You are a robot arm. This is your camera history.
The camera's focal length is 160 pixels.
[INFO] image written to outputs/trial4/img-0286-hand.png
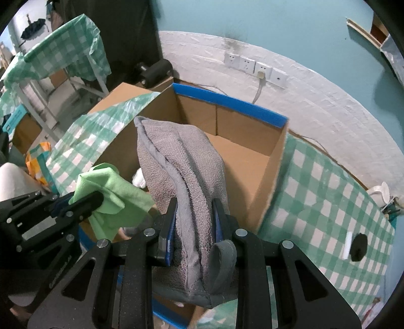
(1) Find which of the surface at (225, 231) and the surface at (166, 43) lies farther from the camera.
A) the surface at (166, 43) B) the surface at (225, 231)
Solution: A)
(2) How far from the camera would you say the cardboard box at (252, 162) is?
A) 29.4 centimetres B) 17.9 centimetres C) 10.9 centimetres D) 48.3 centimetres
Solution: A)
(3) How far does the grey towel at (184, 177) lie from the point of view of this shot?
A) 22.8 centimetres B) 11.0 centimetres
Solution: B)
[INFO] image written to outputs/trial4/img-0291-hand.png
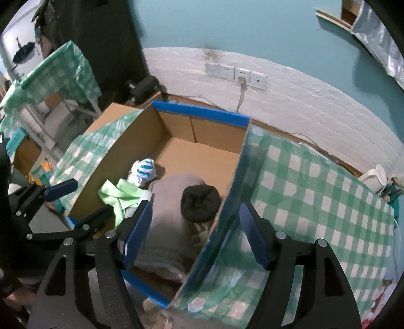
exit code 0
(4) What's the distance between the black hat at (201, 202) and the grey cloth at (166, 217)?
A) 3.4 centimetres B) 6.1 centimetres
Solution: B)
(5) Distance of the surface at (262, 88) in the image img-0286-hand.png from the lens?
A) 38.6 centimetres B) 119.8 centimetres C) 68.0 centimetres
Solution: C)
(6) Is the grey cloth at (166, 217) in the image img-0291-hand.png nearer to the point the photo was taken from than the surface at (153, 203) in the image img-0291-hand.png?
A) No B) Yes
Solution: B)
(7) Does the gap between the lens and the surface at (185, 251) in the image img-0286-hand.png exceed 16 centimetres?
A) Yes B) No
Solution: B)
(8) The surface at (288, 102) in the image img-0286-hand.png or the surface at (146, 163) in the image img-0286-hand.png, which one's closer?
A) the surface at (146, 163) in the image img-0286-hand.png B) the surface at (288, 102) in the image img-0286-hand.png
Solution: A)
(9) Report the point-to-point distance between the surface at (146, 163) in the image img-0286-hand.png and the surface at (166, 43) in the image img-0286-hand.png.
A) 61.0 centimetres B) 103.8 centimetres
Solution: B)
